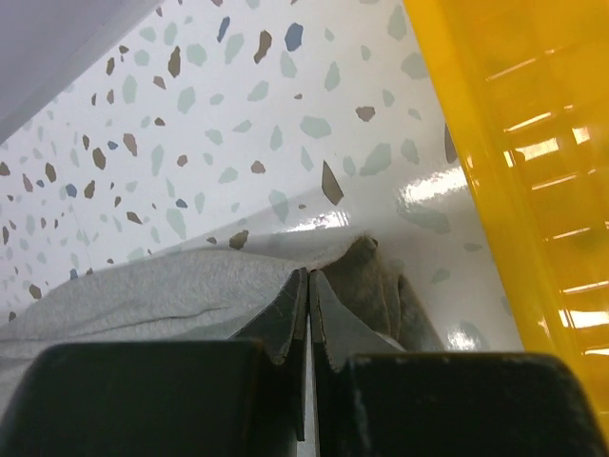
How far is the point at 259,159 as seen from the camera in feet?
0.80

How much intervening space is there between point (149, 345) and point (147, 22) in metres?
0.31

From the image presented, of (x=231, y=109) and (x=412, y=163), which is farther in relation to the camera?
(x=231, y=109)

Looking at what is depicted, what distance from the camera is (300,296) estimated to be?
0.11 m

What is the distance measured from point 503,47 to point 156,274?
0.27m

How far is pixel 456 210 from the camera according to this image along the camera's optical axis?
0.650ft

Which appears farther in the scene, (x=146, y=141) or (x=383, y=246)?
(x=146, y=141)

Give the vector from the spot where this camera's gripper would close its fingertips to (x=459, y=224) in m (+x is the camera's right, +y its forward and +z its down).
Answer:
(0.079, 0.049, -0.023)

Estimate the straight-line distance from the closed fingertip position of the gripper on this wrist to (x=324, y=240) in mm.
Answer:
86

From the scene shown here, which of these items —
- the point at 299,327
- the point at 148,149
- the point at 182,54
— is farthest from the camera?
the point at 148,149

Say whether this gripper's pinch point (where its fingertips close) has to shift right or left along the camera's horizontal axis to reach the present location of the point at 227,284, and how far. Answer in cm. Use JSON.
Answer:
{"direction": "left", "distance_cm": 5.6}

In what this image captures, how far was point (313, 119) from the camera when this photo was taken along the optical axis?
0.23 metres

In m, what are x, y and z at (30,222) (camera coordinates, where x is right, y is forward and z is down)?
(-0.279, 0.367, -0.012)

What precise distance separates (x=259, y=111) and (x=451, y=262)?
14.9 centimetres

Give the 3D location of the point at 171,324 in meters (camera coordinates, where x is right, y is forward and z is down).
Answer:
(-0.107, 0.285, 0.069)

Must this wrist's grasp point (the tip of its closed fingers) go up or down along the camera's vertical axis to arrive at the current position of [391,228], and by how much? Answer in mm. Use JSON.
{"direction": "up", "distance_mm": 21}

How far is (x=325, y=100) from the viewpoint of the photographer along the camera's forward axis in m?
0.22

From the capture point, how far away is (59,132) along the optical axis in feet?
1.08

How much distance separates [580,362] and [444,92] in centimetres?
14.8

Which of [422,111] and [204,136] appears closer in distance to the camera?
[422,111]

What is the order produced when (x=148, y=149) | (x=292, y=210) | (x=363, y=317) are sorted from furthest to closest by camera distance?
(x=148, y=149) > (x=292, y=210) > (x=363, y=317)

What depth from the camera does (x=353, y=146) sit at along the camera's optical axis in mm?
217

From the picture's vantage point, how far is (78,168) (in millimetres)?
325

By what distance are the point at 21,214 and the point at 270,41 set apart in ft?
1.05

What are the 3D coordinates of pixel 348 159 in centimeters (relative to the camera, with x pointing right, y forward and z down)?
(2.1, 21.9, -4.4)

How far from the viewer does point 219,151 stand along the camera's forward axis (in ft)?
0.85

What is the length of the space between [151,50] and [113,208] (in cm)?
13.0
